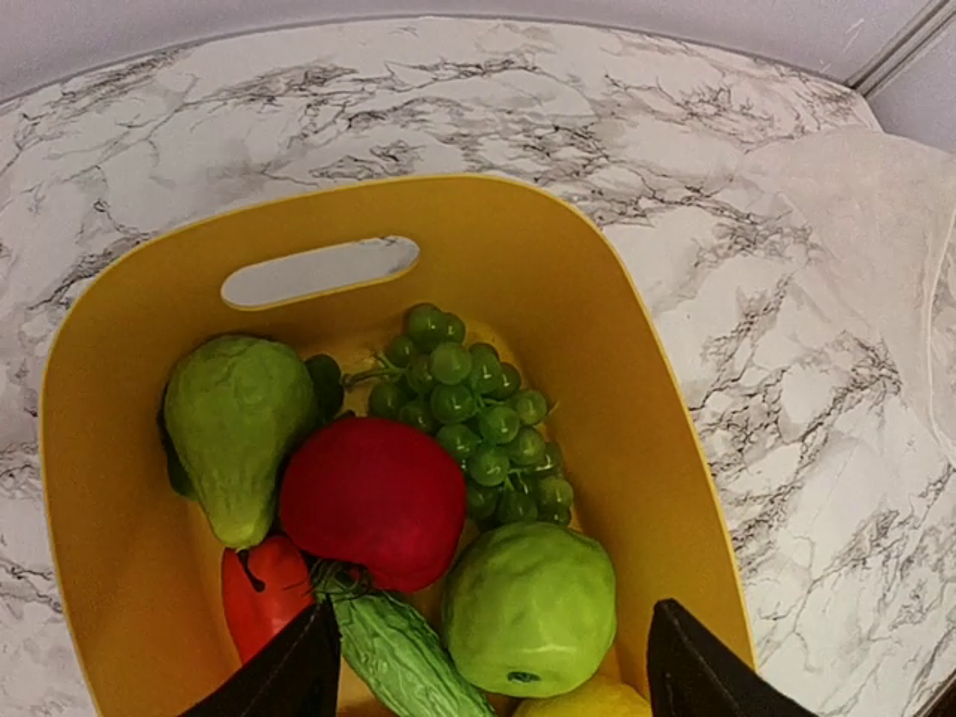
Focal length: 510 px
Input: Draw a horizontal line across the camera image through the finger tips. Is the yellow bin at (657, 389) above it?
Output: Yes.
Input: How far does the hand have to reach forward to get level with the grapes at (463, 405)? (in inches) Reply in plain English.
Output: 5.2 inches from the fingertips.
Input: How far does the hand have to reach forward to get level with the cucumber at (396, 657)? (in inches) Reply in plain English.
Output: 2.2 inches from the fingertips.
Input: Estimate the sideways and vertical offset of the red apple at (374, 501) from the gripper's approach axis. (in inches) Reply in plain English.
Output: In gripper coordinates, pointing the fingers straight at the red apple at (374, 501) calls for a shift of 1.6 inches left and 1.1 inches down.
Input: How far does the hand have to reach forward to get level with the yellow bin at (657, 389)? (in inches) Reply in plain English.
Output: 3.6 inches from the fingertips.
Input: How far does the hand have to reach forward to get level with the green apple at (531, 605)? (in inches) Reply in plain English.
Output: 2.4 inches from the fingertips.
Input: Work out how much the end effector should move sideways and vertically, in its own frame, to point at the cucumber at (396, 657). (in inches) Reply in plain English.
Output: To center the cucumber at (396, 657) on the tool axis, the gripper moves 1.6 inches left and 4.0 inches down.
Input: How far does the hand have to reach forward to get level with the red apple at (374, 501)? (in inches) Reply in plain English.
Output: 3.0 inches from the fingertips.
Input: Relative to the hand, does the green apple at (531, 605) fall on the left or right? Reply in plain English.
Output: Right for the green apple at (531, 605).
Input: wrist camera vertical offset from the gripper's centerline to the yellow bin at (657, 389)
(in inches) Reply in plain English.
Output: Jog 0.4 inches up.
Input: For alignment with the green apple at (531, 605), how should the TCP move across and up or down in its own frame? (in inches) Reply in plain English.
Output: The gripper should go 0.6 inches right and 2.6 inches down.
